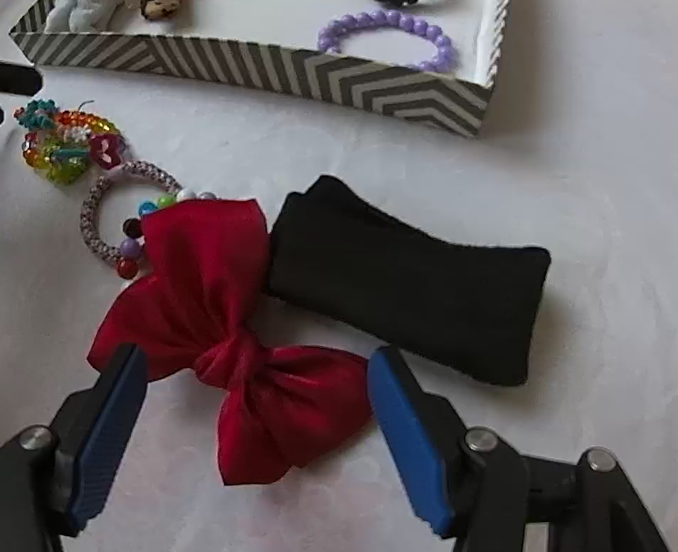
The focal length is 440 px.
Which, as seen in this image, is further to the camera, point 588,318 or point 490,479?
point 588,318

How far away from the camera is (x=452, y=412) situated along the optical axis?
0.309ft

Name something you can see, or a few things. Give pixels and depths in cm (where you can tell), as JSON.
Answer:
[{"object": "folded black band", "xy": [405, 280]}, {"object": "purple bead bracelet", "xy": [390, 37]}, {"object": "white table", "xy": [629, 195]}, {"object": "red bow", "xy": [234, 330], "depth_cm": 14.4}]

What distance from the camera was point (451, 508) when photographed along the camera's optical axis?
70 millimetres

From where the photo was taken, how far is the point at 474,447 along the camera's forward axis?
8.1cm

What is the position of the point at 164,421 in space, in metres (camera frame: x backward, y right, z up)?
(-0.161, -0.069, -0.061)

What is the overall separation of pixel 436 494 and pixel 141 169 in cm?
19.2

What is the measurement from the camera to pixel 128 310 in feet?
0.452

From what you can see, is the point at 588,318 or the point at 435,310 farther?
the point at 588,318

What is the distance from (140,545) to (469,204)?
0.666 feet

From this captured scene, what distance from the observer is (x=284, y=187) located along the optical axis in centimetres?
19.4

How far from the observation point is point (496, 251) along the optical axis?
0.148 m

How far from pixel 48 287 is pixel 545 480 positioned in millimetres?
219

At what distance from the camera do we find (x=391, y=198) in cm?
18.9

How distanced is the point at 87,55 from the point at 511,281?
0.895 feet

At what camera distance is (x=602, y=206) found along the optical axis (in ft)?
0.601

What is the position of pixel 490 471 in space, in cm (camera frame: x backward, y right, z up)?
(-7.4, 3.0, -3.7)
